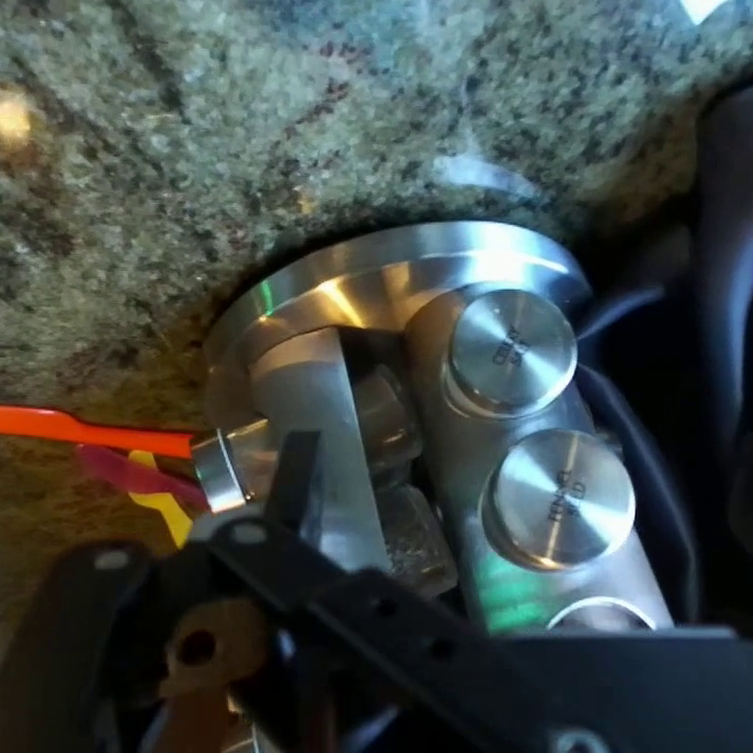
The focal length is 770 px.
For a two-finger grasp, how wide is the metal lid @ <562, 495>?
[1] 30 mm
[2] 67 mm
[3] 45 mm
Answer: 3
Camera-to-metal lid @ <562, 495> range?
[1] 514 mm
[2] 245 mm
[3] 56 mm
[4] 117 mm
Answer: 2
